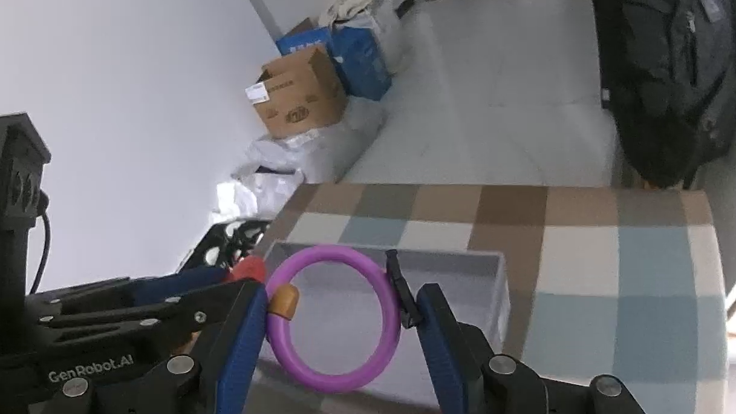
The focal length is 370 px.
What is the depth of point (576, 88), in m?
1.007
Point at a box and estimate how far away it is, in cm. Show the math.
Pixel: (297, 95)
Edges: (257, 112), (337, 77)
Span in the image = √((337 − 257)² + (112 − 77)²) = 87 px
True span ≈ 28.8 cm
Distance = focal length × true span / span in the image = 370 × 28.8 / 87 = 122.5 cm
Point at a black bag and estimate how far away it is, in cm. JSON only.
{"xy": [654, 75], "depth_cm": 28.6}
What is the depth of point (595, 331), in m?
0.189
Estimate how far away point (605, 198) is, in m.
0.254
